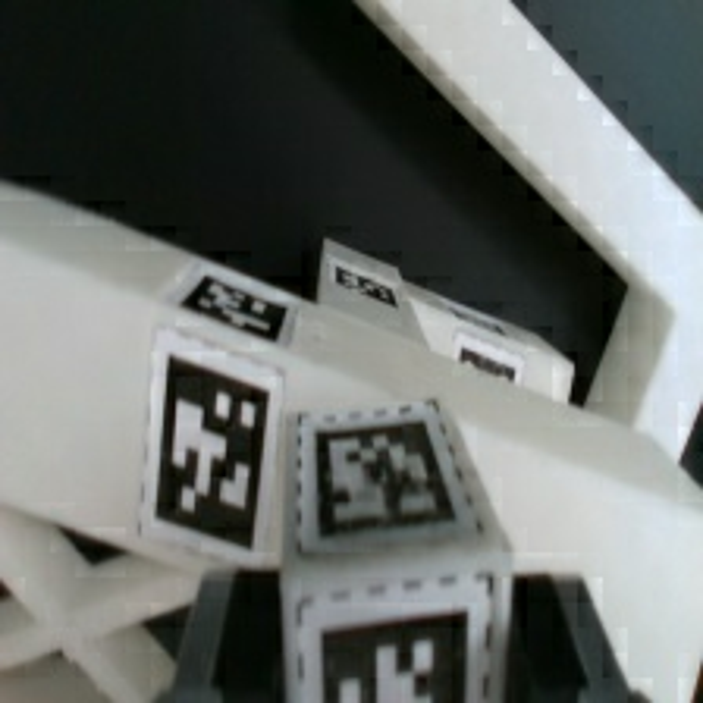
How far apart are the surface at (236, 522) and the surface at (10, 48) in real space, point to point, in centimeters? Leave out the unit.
14.5
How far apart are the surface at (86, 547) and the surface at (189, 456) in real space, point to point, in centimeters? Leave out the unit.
12.4
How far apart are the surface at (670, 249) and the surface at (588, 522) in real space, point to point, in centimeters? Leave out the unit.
8.4
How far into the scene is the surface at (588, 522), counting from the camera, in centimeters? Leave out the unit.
12.0
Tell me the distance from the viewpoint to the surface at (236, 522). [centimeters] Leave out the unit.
11.3
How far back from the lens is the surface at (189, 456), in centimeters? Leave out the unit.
11.1
